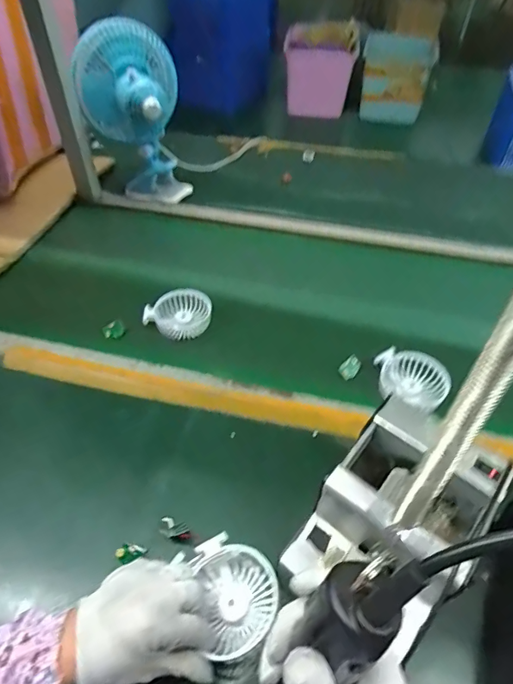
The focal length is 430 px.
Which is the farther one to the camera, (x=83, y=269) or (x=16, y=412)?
(x=83, y=269)

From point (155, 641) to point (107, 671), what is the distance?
0.040 metres

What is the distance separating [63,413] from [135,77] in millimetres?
597

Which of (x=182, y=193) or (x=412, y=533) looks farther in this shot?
(x=182, y=193)

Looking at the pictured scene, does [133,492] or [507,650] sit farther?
[133,492]

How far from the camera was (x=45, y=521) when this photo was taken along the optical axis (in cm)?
51.8

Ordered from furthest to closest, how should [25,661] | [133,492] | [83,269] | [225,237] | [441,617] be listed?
[225,237]
[83,269]
[133,492]
[441,617]
[25,661]

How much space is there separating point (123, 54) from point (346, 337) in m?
0.661

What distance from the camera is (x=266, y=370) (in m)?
0.669

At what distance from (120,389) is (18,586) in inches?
9.90

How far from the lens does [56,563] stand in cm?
49.3

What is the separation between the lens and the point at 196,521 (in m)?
0.506

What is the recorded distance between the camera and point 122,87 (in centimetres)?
81.6

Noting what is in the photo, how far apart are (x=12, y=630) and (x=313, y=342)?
18.68 inches

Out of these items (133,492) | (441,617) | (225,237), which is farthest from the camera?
(225,237)

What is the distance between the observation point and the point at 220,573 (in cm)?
42.5

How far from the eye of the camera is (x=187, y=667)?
1.141 ft

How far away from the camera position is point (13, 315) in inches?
30.38

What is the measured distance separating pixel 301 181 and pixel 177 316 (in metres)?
0.564

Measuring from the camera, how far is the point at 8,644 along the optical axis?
33.6cm

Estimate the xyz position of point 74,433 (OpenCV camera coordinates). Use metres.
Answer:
(-0.244, 0.122, 0.577)

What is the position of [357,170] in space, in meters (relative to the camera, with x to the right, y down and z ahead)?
(0.270, -0.459, 1.154)

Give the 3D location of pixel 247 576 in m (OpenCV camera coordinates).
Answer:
(-0.009, 0.229, 0.420)
